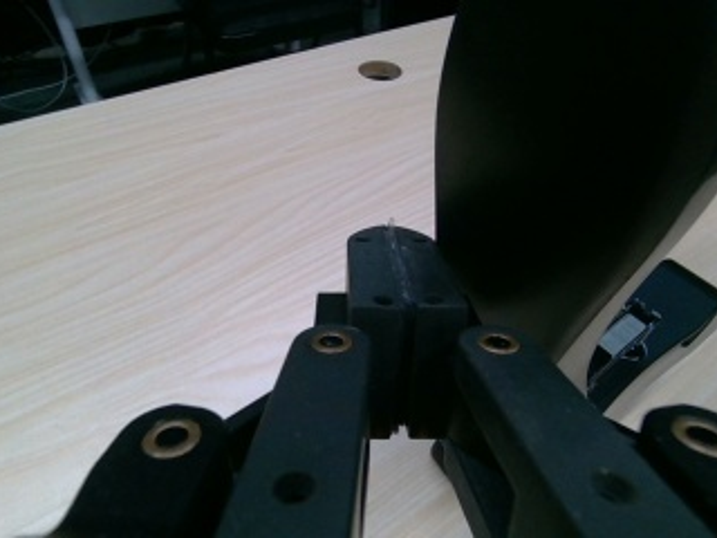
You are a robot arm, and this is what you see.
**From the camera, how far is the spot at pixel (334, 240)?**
approximately 35.8 centimeters

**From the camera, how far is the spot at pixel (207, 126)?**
approximately 45.0 centimeters

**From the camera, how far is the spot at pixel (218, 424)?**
approximately 6.2 centimeters

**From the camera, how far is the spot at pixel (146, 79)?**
approximately 162.6 centimeters

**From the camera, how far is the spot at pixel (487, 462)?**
approximately 7.5 centimeters

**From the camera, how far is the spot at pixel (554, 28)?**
approximately 8.2 centimeters

